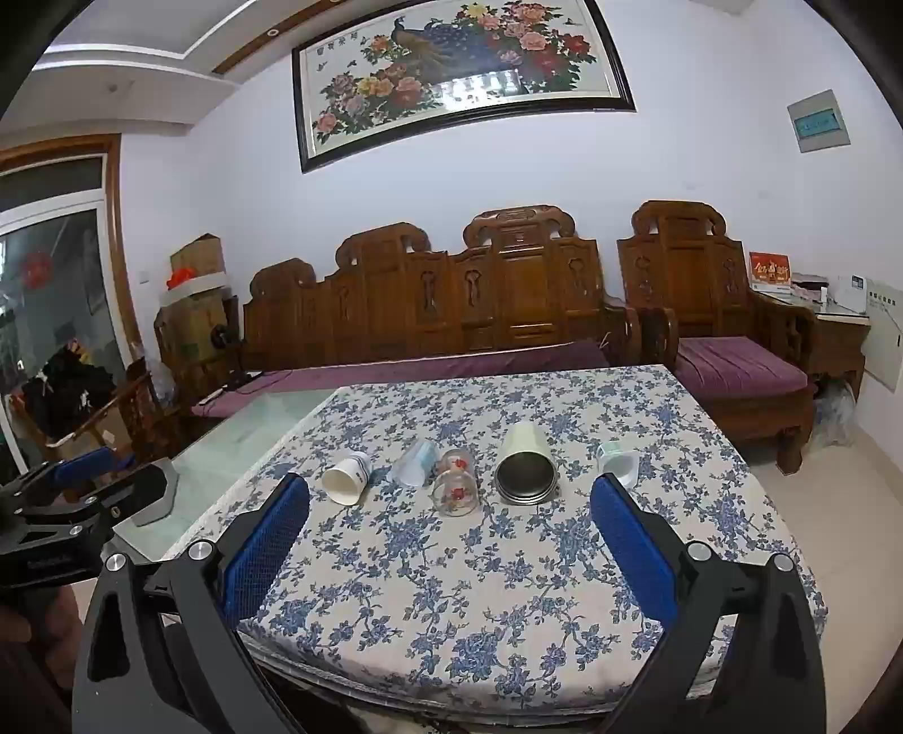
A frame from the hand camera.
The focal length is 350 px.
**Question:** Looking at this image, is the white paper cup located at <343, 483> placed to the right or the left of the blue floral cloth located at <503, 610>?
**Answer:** left

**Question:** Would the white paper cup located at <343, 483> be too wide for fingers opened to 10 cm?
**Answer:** no

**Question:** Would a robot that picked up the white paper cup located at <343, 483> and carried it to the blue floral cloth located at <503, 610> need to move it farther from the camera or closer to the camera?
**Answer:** closer

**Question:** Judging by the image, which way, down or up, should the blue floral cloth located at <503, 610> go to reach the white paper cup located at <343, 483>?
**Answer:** up

